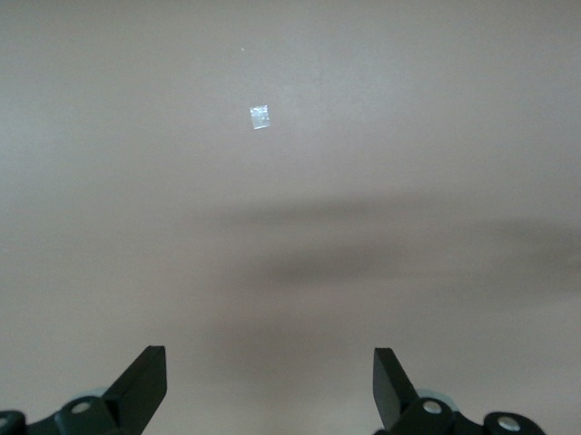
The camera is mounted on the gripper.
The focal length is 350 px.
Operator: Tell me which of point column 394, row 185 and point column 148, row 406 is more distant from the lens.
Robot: Point column 394, row 185.
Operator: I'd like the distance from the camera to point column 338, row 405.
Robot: 60.9 cm.
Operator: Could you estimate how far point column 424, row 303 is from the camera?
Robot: 55.4 cm.
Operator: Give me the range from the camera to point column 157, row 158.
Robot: 52.5 cm.
